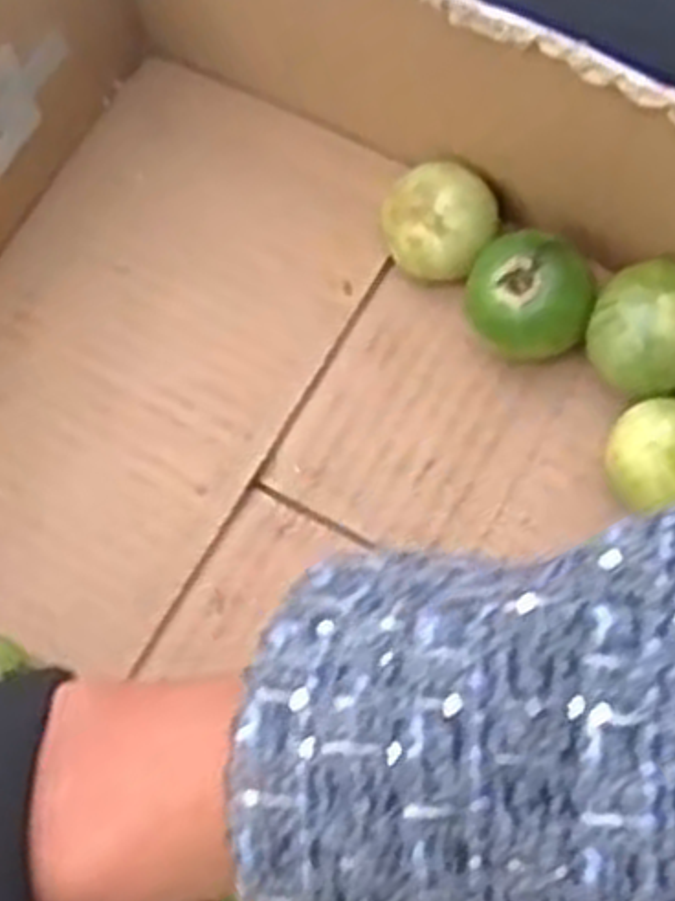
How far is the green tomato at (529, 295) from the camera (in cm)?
50.0
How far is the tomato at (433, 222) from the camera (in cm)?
51.2
